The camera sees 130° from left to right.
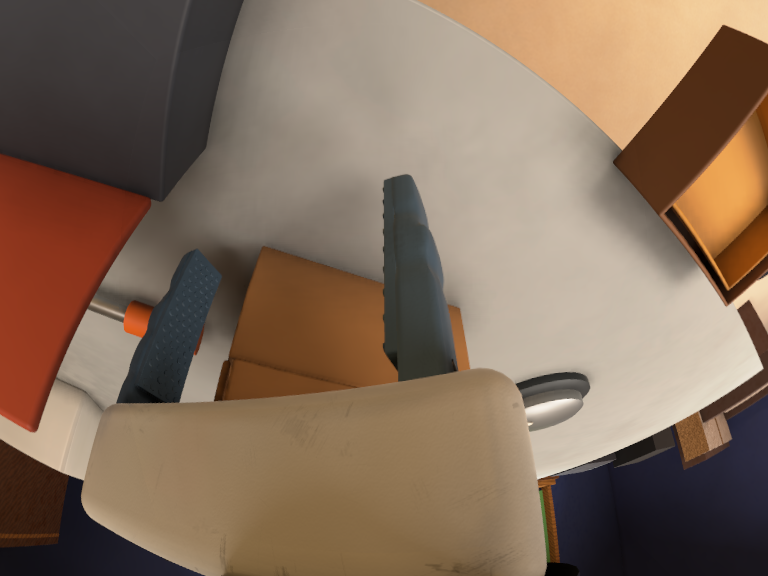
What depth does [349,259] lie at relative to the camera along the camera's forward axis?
0.700ft

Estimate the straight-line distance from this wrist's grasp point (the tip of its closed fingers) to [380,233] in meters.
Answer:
0.07

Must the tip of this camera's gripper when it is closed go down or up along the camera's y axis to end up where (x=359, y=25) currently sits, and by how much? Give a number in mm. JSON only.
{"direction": "up", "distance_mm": 73}

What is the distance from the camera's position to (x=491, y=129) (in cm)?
14.6

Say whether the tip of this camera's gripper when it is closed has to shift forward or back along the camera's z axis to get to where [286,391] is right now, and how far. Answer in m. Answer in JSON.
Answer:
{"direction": "forward", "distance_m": 0.019}

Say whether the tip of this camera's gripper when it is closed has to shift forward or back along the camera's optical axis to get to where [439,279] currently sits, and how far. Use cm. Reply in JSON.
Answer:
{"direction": "back", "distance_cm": 3.6}

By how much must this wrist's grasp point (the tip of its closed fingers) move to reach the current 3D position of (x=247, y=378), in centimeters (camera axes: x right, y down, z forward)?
(-6.7, 7.7, 1.4)

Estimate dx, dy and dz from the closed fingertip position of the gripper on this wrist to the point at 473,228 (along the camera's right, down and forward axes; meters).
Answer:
(0.051, -0.001, 0.062)

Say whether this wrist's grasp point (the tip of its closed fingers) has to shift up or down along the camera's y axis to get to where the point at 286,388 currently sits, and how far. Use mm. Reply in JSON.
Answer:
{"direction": "down", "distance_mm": 83}

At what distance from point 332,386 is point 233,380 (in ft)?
0.16

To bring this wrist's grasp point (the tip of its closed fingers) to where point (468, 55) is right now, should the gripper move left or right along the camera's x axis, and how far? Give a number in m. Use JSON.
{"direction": "right", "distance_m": 0.034}

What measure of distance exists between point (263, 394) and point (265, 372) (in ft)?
0.04

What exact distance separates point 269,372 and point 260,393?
12 millimetres

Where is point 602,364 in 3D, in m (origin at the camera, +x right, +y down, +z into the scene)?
(0.268, 0.094, 0.347)

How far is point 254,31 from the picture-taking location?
10.7cm

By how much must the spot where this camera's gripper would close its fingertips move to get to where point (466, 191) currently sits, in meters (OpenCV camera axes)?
(0.042, -0.018, 0.042)

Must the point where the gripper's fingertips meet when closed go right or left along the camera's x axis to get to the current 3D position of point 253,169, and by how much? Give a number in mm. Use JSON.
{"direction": "left", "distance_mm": 71}

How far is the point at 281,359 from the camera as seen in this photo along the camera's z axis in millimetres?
163

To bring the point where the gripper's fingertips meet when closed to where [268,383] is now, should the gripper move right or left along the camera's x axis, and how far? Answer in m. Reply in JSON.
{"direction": "left", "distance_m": 0.058}

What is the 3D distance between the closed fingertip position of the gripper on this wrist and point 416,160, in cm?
4.3
